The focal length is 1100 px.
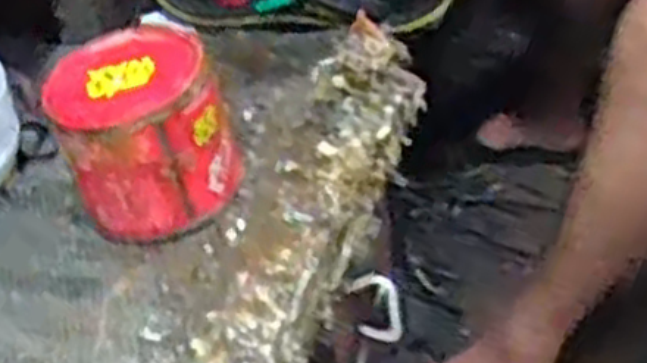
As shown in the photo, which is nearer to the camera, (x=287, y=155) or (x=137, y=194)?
(x=137, y=194)

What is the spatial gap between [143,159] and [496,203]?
1038 millimetres

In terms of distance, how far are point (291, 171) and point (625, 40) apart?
530 mm

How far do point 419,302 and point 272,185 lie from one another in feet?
2.650

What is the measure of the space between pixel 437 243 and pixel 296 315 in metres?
0.937

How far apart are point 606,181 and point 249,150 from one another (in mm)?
557

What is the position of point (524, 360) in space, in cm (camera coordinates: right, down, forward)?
(22.3, 20.0, 126.2)

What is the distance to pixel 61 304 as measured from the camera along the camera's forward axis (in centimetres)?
63.7

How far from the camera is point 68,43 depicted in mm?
832

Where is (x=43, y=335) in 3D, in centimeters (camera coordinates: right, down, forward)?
(-15.8, 8.8, 61.4)

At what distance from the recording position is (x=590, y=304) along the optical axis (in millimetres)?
1253

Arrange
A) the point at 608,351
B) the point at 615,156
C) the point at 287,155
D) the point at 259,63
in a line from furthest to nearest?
the point at 608,351 → the point at 615,156 → the point at 259,63 → the point at 287,155

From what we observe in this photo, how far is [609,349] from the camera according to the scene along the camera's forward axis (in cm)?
129.4

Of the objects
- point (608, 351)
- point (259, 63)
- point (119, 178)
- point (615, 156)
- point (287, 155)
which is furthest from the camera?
point (608, 351)

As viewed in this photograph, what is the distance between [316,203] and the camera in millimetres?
674

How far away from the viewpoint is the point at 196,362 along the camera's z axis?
587mm

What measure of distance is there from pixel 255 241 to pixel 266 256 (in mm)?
16

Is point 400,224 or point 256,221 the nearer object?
point 256,221

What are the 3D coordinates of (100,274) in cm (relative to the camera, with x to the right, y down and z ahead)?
(-13.4, 5.6, 65.5)

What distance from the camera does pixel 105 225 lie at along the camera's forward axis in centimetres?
67.8

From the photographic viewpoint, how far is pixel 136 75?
652 millimetres

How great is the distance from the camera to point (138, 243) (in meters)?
0.670

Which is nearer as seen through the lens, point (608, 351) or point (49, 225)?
point (49, 225)
